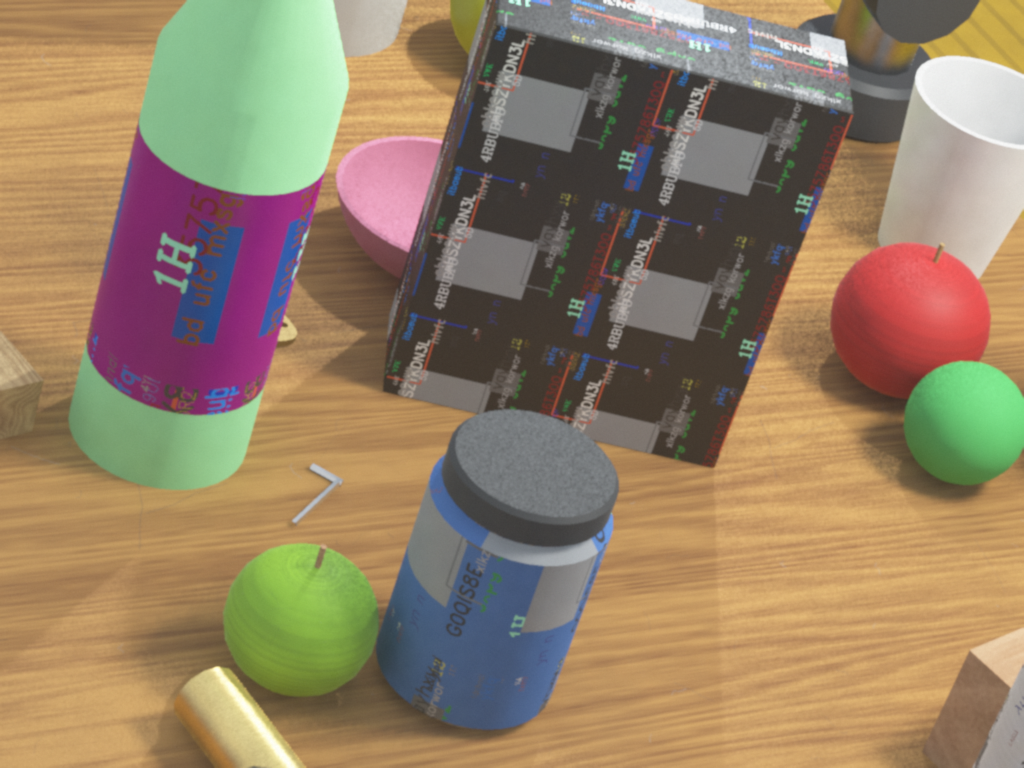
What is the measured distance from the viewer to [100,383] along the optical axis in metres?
1.30

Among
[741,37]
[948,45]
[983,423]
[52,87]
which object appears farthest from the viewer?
[948,45]

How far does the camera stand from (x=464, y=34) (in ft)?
5.33

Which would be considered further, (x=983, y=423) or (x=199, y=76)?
(x=983, y=423)

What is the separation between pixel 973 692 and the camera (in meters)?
1.28

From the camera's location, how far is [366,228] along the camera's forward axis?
56.88 inches

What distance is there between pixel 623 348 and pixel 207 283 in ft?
0.72

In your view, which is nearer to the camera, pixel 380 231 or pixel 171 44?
pixel 171 44

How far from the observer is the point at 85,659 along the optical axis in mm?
1217

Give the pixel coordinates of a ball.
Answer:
(965, 423)

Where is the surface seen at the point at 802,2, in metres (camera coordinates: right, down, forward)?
(0.165, -0.217, 1.811)

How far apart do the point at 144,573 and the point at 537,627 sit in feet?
0.55

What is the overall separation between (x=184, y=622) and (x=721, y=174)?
295 mm

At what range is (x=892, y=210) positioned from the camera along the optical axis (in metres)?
1.60

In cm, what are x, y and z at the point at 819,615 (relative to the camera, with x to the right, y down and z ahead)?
(13.2, 9.9, 136.2)

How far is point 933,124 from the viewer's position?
1556mm

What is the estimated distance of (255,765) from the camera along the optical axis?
1.16 m

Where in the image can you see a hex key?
(322,496)

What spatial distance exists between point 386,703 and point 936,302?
0.37 metres
